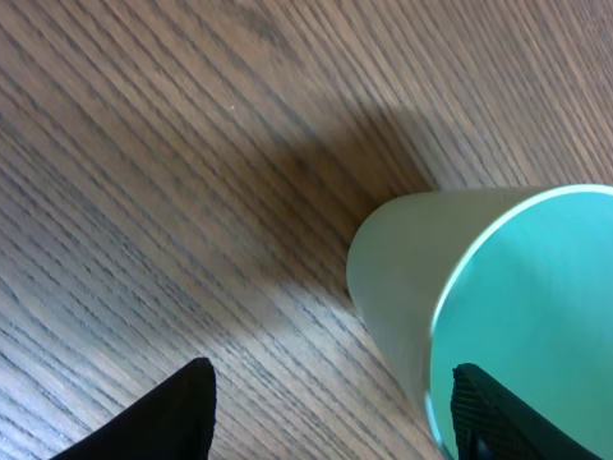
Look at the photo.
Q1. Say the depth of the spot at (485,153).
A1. 6.7 inches

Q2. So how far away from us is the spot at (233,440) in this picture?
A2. 6.6 inches

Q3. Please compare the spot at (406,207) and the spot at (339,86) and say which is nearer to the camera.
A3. the spot at (406,207)

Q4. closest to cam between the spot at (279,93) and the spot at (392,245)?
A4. the spot at (392,245)

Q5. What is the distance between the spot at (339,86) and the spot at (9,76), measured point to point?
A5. 4.1 inches

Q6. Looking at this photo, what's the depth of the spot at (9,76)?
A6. 5.2 inches

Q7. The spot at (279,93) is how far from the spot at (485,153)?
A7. 3.5 inches

